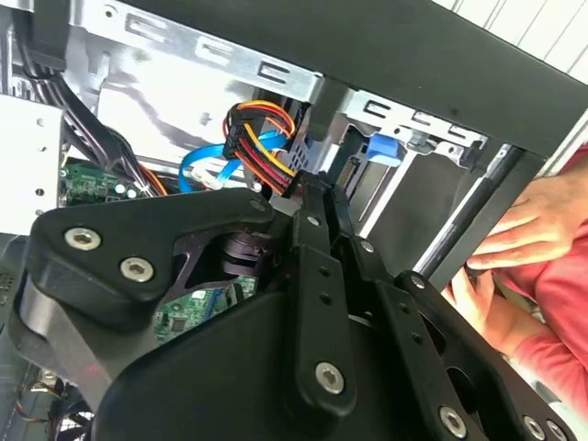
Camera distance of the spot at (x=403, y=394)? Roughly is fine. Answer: 7 cm
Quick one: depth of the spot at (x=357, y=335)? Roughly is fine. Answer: 9 cm
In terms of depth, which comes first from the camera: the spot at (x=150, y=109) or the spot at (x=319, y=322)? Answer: the spot at (x=319, y=322)
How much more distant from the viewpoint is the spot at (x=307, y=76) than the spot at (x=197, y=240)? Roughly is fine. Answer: 5 cm
